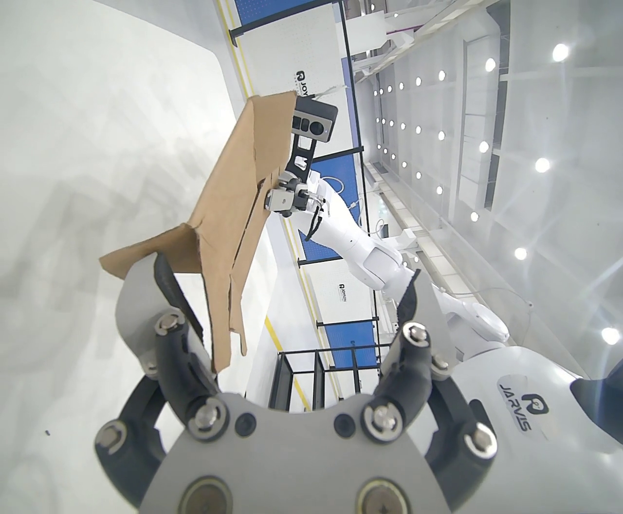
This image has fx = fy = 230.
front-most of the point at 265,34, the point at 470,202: point at 265,34
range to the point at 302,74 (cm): 245
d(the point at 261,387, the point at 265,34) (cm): 343
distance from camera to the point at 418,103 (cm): 491
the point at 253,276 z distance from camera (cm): 57
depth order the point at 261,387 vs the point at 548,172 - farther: point at 548,172
